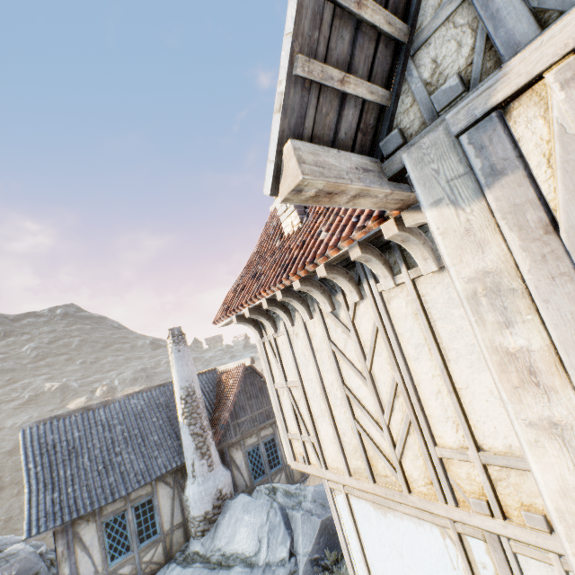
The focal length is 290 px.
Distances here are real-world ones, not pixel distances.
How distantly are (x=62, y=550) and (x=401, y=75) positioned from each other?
44.9ft

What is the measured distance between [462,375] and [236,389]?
1099 cm

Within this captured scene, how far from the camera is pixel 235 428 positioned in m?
12.1

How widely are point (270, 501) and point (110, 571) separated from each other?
543cm

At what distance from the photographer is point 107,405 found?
39.2 ft

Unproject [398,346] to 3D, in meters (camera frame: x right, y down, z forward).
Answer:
(1.23, 0.65, 3.19)

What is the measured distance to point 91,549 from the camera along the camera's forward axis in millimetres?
8969

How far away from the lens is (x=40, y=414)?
46.0 m

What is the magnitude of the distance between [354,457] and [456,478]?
1434mm

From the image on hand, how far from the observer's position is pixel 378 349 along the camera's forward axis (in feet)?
11.3

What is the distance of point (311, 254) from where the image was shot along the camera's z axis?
3.47 meters

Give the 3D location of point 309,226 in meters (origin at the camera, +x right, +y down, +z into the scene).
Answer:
(0.36, -0.99, 4.70)

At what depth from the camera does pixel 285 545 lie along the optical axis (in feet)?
26.8

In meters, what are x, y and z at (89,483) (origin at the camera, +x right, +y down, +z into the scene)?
(-6.54, 6.48, 9.49)

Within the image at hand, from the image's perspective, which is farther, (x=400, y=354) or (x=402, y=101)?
(x=400, y=354)

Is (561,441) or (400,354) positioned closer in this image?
(561,441)

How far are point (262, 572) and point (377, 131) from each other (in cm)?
1069

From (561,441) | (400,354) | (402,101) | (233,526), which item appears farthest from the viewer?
(233,526)

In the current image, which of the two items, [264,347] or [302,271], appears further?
[264,347]

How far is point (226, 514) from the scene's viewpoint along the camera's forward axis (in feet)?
32.2

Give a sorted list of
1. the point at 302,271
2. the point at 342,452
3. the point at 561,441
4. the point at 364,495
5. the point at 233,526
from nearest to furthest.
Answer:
the point at 561,441
the point at 302,271
the point at 342,452
the point at 364,495
the point at 233,526

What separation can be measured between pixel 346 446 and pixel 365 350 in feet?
5.12

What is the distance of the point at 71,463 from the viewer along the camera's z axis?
9.89 metres
